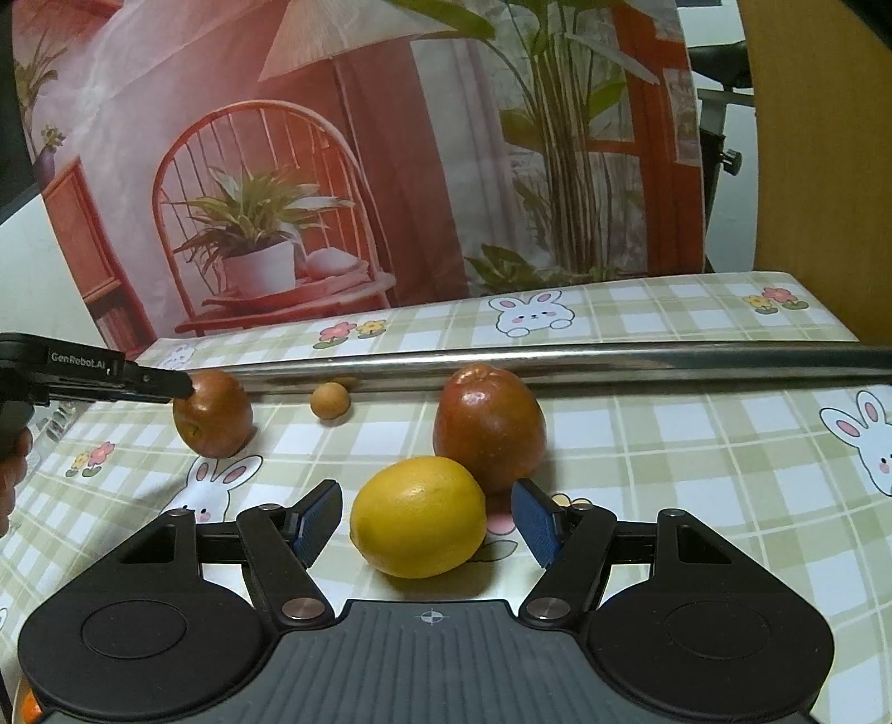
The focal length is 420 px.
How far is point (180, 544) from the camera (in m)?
0.07
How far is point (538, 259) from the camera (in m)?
0.69
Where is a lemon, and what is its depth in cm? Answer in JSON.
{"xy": [418, 514], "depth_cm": 18.7}
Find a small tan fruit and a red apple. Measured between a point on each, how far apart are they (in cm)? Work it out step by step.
Small tan fruit: pixel (331, 401), depth: about 34.1 cm
Red apple: pixel (489, 426), depth: about 21.9 cm
Gap across the image: about 11.4 cm
Depth gap = 34.1 - 21.9 = 12.2 cm
Straight-line distance = sqrt(gap across the image^2 + depth gap^2) = sqrt(11.4^2 + 12.2^2) = 16.7 cm
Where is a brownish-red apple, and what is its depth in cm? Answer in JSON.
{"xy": [214, 415], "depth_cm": 30.2}
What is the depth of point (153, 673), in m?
0.04
